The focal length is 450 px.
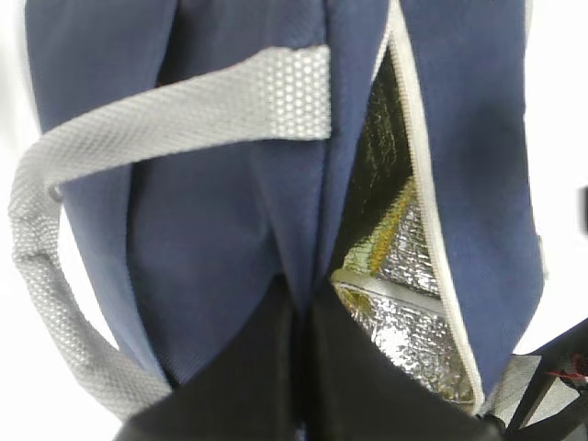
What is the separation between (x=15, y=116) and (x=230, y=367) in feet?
0.88

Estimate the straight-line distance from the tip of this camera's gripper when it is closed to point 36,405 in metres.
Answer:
0.27

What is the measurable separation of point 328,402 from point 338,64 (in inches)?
2.70

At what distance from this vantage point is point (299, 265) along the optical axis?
10.9cm

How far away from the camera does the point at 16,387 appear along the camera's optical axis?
0.959 ft

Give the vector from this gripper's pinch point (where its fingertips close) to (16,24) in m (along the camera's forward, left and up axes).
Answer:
(0.147, 0.165, 0.138)

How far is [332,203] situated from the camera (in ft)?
0.35

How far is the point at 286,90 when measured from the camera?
99 mm

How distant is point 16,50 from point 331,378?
0.29m

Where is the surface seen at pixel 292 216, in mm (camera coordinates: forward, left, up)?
(107, 0, -3)

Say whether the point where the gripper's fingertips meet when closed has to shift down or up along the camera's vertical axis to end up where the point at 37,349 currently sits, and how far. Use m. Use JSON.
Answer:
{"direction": "down", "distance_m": 0.062}

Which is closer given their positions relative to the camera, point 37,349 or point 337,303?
point 337,303

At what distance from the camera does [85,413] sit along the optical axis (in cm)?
31.3

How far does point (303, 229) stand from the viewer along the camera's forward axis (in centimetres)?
10.6

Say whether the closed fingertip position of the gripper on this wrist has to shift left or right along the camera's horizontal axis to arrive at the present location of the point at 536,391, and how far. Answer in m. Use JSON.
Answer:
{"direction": "right", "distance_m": 0.325}

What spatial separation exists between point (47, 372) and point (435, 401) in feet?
1.01

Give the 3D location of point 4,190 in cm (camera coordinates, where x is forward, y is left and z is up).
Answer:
(27.7, 17.6, 0.9)

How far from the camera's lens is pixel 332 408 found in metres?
0.06

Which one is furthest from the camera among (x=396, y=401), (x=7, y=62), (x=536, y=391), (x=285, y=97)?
(x=536, y=391)

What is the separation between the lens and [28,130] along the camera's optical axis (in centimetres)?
27.7

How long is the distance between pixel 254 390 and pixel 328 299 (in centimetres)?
3.9

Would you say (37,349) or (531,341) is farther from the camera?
(531,341)

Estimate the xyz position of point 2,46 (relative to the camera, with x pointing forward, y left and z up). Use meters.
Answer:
(0.267, 0.171, 0.094)

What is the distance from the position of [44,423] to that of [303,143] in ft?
0.99

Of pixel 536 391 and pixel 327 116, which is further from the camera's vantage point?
pixel 536 391

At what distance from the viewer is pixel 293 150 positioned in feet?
0.34

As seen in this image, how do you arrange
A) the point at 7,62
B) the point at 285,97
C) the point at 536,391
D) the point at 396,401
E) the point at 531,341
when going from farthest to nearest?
the point at 536,391, the point at 531,341, the point at 7,62, the point at 285,97, the point at 396,401
